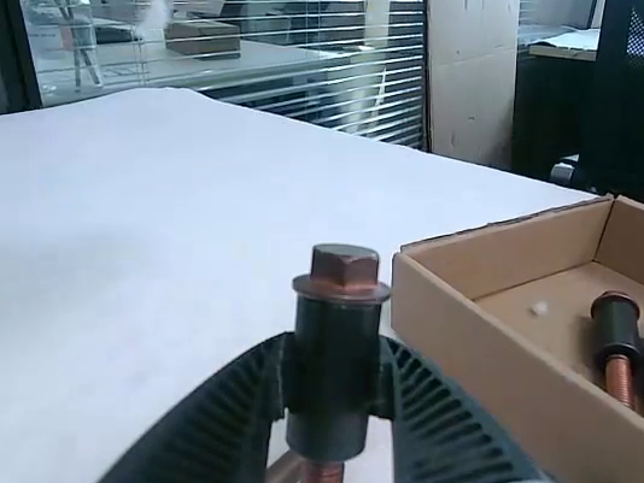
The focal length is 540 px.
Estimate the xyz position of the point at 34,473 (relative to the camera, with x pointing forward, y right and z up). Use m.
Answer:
(0.201, -0.103, -0.084)

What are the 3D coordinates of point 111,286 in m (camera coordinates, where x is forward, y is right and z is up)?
(0.321, -0.120, -0.026)

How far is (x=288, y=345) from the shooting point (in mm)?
127

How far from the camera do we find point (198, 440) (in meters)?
0.09

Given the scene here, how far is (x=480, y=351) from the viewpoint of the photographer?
0.20m

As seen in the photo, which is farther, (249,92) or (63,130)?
(249,92)

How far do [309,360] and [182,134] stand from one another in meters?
0.53

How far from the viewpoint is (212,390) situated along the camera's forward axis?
10.8cm

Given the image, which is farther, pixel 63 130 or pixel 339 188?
pixel 63 130

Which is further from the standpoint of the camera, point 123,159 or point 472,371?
point 123,159

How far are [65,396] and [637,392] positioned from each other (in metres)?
0.24

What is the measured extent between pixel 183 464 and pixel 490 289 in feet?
0.74

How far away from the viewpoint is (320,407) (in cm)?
12.2

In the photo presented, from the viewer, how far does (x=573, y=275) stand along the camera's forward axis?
30.2cm

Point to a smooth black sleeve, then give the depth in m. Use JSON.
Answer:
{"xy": [331, 375], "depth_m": 0.120}

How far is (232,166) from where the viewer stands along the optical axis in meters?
0.51

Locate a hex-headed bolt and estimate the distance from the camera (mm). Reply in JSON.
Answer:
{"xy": [345, 267], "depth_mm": 120}

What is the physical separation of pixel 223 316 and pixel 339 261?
181mm

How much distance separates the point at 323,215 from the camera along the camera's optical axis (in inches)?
16.12
